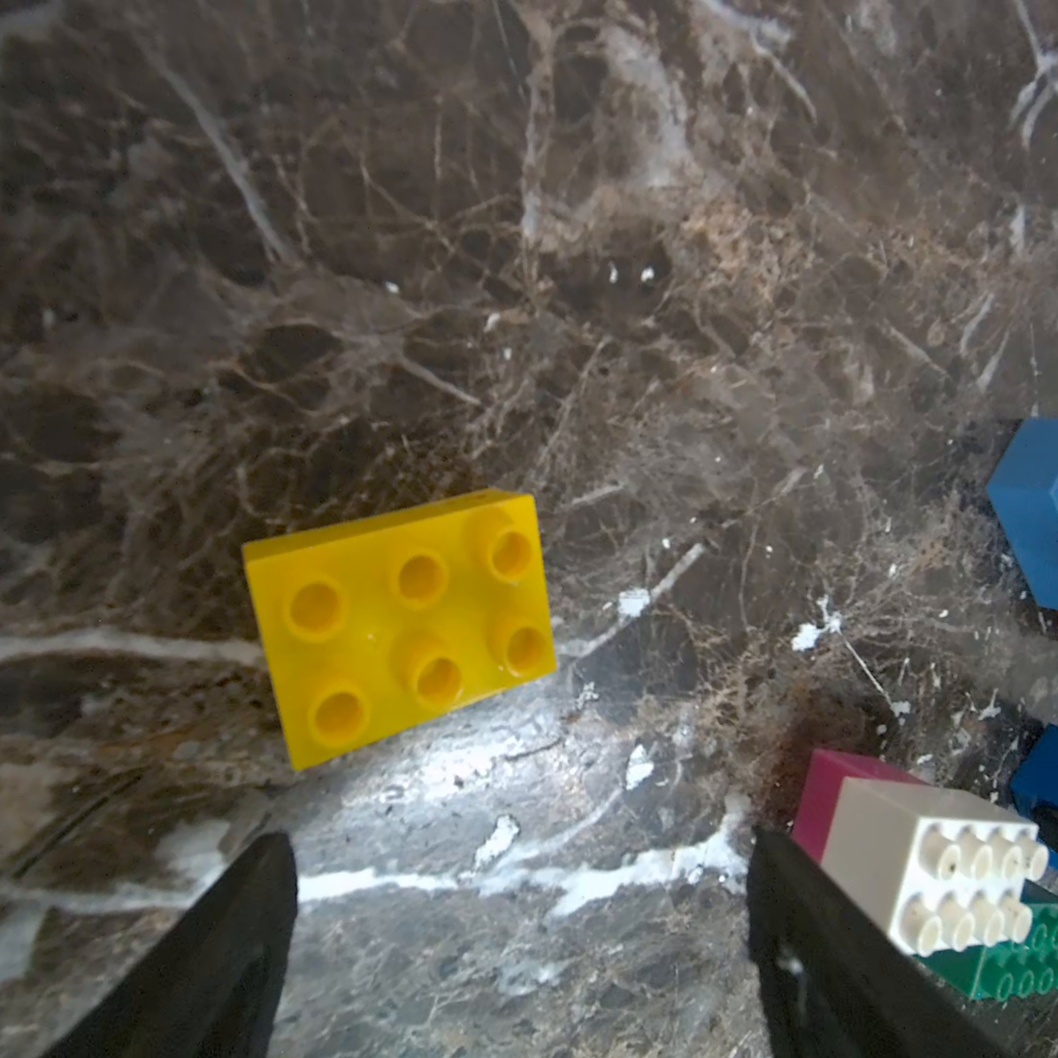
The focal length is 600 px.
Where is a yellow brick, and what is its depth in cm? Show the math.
Position in the image: (399, 602)
Opposite edges: (267, 658), (547, 594)
Apparent size = sqrt((547 - 267)^2 + (658 - 594)^2) = 287 px
Actual size: about 4.7 cm
Distance from the camera = focal length * actual size / apparent size = 600 * 4.7 / 287 = 9.8 cm
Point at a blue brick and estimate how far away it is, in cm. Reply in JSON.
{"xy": [1054, 488], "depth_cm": 18.8}
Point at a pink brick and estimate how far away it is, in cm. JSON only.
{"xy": [830, 764], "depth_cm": 16.6}
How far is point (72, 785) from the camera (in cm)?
9.5
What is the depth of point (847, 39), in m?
0.152
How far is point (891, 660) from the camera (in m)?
0.190
